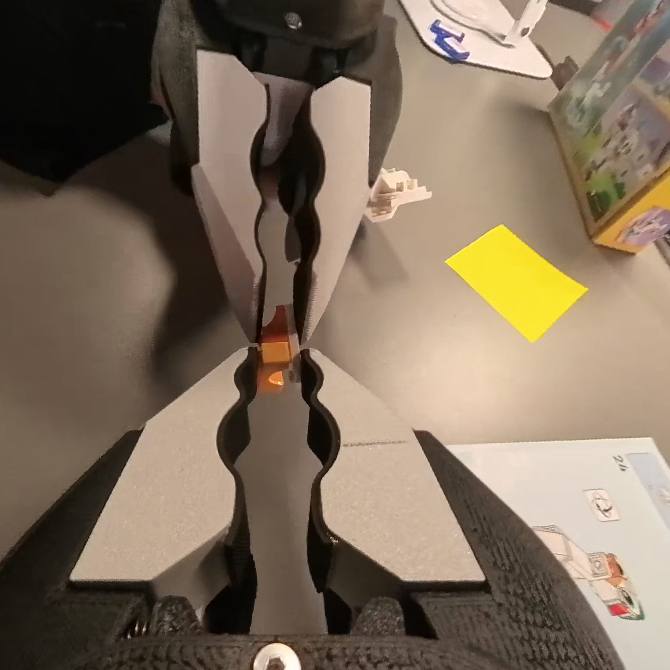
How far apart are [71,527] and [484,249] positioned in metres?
0.308

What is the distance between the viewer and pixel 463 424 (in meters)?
0.221

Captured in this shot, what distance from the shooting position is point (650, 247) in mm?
396

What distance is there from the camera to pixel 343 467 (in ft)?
0.272

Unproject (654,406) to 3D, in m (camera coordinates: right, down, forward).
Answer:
(0.197, 0.050, 0.281)

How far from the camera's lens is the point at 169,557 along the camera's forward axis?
2.33 inches

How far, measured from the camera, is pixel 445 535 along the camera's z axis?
7.0 cm

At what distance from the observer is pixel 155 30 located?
0.711ft

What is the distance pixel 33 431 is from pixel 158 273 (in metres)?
0.099

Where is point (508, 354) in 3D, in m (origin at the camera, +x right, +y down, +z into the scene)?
(0.103, 0.016, 0.264)

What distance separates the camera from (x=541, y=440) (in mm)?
234

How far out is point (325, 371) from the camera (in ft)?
0.390

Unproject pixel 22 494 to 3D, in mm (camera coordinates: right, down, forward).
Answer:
(-118, 60, 129)

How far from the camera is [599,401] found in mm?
267

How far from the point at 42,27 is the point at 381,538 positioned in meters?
0.264

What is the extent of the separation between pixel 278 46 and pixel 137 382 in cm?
14.4
